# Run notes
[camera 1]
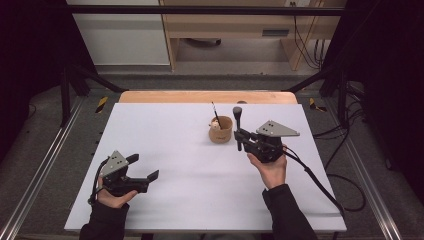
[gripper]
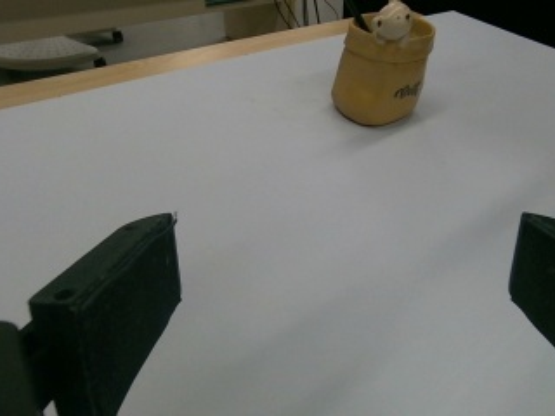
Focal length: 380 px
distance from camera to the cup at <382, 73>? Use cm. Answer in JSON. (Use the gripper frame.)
{"answer_cm": 30.5}
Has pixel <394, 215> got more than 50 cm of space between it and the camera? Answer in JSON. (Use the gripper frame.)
{"answer": false}
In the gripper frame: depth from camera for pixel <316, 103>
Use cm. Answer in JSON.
{"answer_cm": 37.0}
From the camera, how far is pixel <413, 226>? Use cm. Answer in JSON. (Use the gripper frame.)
{"answer_cm": 24.9}
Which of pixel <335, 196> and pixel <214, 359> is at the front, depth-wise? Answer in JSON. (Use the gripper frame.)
{"answer": "pixel <214, 359>"}
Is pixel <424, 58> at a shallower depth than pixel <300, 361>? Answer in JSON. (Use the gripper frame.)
{"answer": false}
